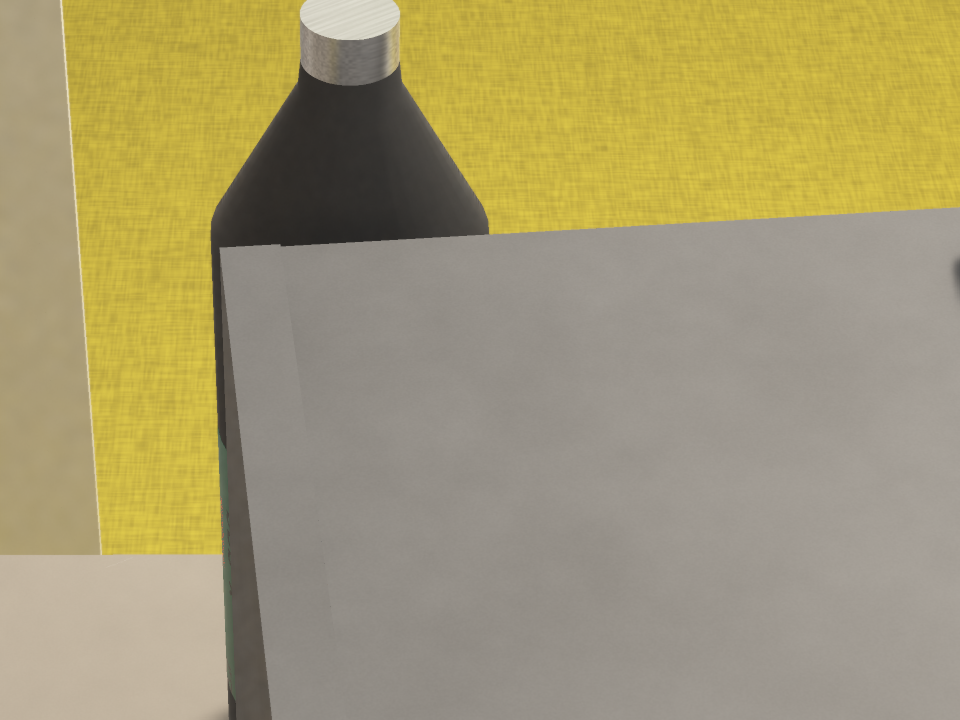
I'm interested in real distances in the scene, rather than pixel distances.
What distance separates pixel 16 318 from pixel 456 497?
120.6 cm

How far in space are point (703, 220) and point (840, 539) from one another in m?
2.094

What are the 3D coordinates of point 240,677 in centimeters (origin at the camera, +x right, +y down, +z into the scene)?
(-7.5, 9.9, 90.2)

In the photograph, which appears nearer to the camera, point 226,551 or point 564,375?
point 564,375

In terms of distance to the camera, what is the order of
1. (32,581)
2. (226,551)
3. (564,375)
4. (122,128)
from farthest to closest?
(122,128)
(32,581)
(226,551)
(564,375)

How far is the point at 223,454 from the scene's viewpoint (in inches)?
37.40

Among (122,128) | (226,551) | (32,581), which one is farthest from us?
(122,128)

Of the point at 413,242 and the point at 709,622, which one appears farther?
the point at 413,242

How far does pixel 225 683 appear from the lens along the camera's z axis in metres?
1.079

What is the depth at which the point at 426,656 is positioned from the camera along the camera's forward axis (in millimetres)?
716

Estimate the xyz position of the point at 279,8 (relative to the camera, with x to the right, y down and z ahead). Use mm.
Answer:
(-217, -381, 3128)

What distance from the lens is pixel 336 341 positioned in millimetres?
815

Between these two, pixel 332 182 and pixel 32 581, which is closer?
pixel 332 182

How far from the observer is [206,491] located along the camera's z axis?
2499mm

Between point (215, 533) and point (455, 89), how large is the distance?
0.729 m

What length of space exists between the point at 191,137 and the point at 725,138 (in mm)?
544

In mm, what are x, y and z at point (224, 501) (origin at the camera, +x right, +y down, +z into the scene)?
(-85, 47, 964)

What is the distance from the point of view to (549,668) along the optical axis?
714 mm

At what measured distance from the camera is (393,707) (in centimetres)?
70.2

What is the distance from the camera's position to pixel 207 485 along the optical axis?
8.219 ft

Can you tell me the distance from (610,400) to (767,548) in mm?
71

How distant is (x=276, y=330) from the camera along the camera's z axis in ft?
2.683

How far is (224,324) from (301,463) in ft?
0.290
